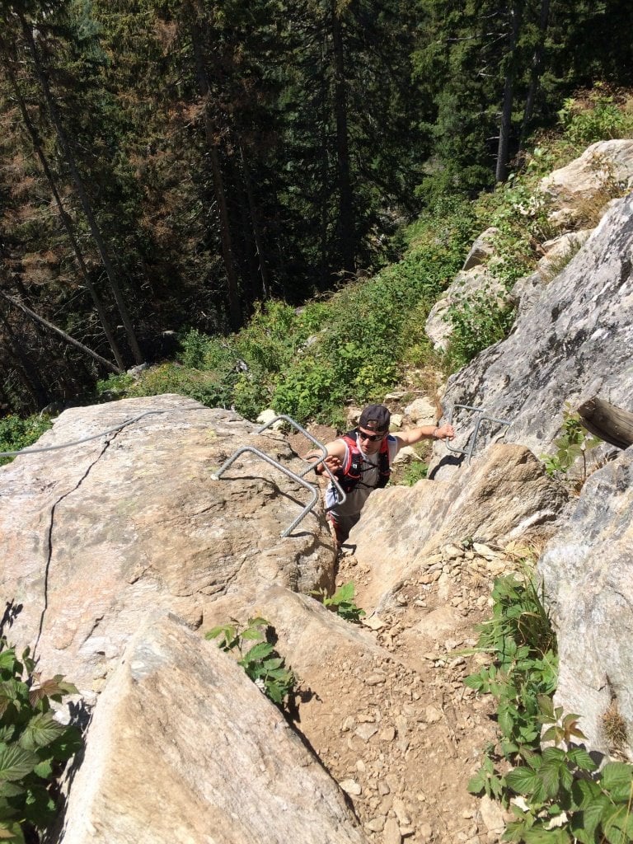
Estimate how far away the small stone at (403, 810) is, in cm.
234.4
